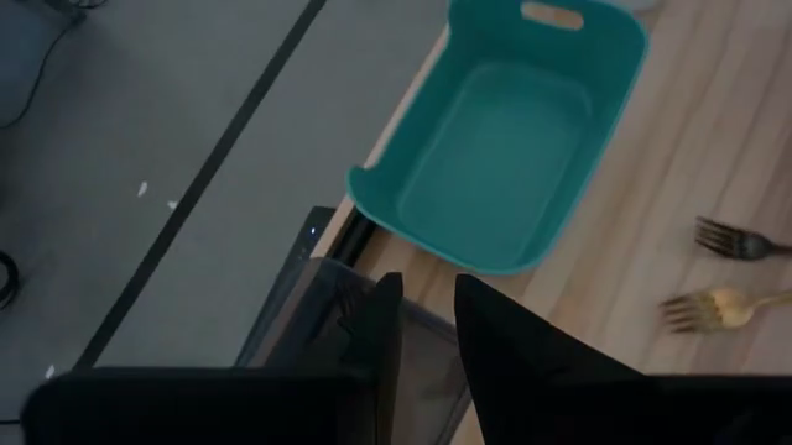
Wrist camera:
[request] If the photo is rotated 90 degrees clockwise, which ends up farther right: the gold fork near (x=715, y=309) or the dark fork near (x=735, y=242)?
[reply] the dark fork
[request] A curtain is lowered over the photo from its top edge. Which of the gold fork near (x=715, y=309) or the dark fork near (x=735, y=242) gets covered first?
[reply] the dark fork
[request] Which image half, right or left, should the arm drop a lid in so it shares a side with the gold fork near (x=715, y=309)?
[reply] right
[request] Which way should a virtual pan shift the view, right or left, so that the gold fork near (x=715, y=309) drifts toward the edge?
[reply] left
